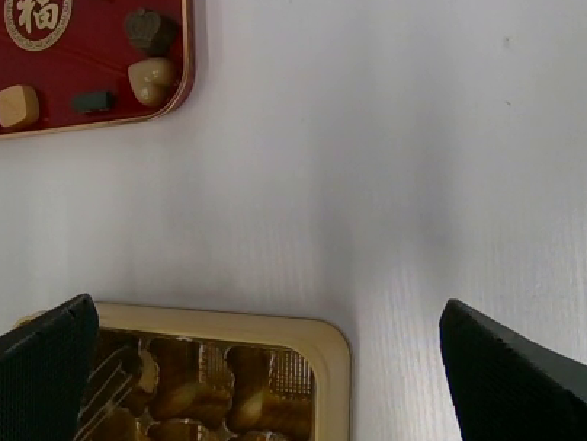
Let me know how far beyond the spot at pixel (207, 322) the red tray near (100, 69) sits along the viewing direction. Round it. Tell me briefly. Roughly 0.05 m farther from the camera.
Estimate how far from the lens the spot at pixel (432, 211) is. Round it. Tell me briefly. 0.28 m, roughly.
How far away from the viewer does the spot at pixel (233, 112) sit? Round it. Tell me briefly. The spot at pixel (233, 112) sits about 0.32 m away.
